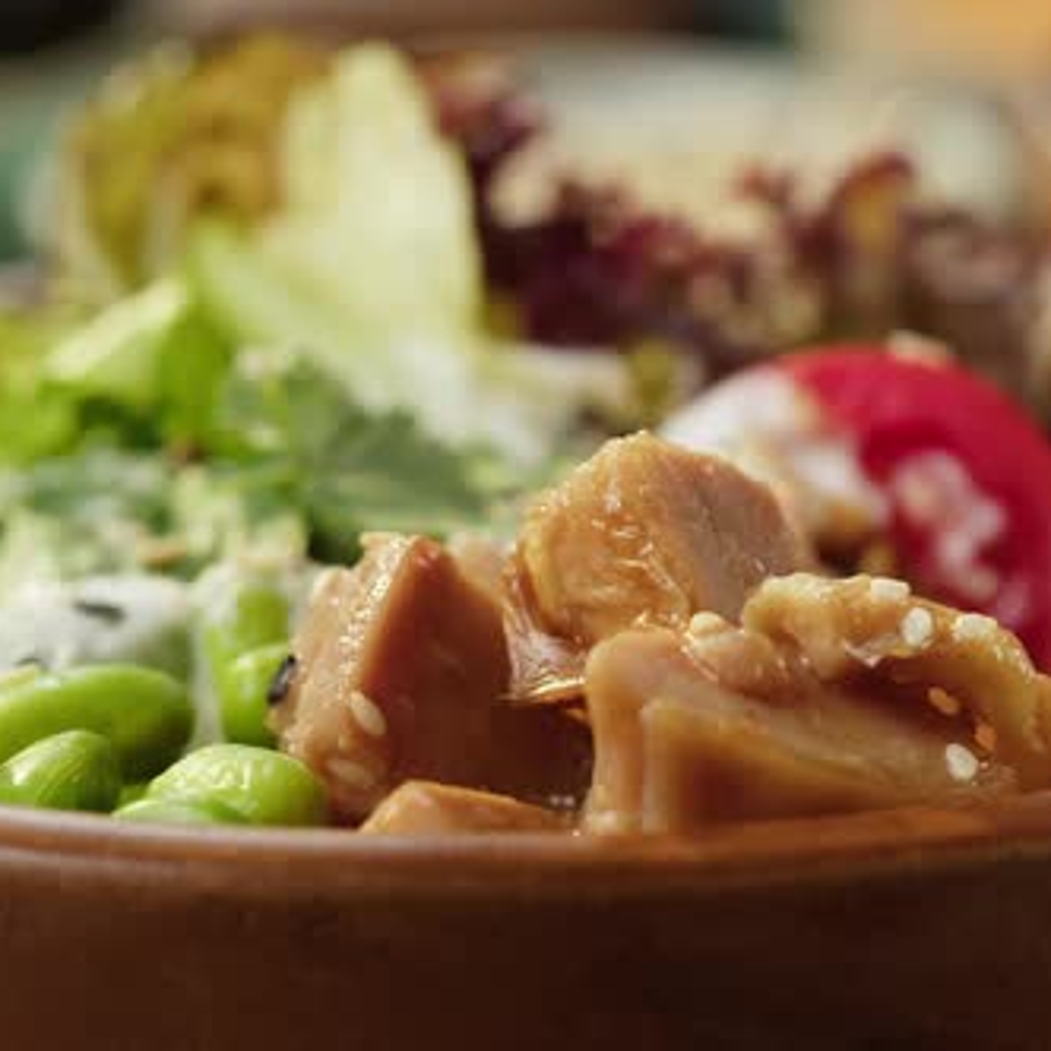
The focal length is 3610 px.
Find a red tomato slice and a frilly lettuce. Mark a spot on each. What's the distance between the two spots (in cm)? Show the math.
Red tomato slice: at (970, 495), depth ~ 30.3 cm
Frilly lettuce: at (390, 270), depth ~ 34.8 cm
Gap across the image ~ 5.8 cm
Depth gap = 34.8 - 30.3 = 4.5 cm
Distance = sqrt(gap across the image**2 + depth gap**2) = sqrt(5.8**2 + 4.5**2) = 7.3 cm
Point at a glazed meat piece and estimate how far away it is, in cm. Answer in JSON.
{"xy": [837, 713], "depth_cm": 23.1}
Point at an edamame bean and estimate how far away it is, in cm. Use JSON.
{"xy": [93, 710], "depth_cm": 25.1}
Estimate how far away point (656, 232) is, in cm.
35.9
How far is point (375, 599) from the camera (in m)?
0.24
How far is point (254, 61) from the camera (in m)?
0.36
